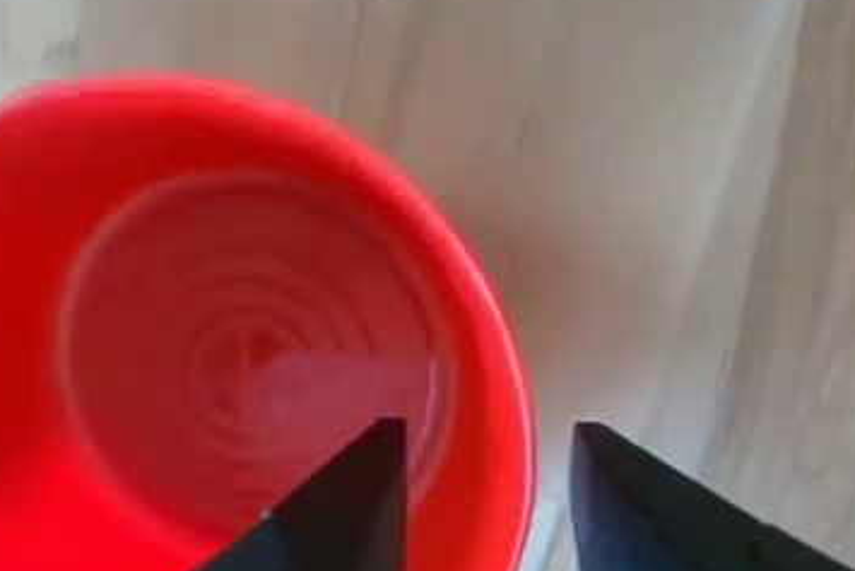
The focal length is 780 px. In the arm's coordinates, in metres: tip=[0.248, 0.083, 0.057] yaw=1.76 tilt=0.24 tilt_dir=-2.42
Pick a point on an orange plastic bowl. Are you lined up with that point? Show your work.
Orange plastic bowl: pixel (162, 287)
Spot straight below the gripper: (511, 405)
Error right in the picture ≈ -0.072 m
Error up in the picture ≈ 0.020 m
Picture right, in the arm's axes = (cos(yaw), sin(yaw)) = (cos(1.76), sin(1.76)) = (-0.188, 0.982)
Picture up, in the arm's axes = (-sin(yaw), cos(yaw)) = (-0.982, -0.188)
Move = error right · picture right + error up · picture up = -0.072 · (-0.188, 0.982) + 0.020 · (-0.982, -0.188) = (-0.006, -0.074) m
Goal = tip + move = (0.248, 0.083) + (-0.006, -0.074) = (0.242, 0.009) m
Distance to move = √((-0.006)² + (-0.074)²) = 0.074 m
Lined up (within 0.02 m)? 0.074 ≥ 0.02, so no
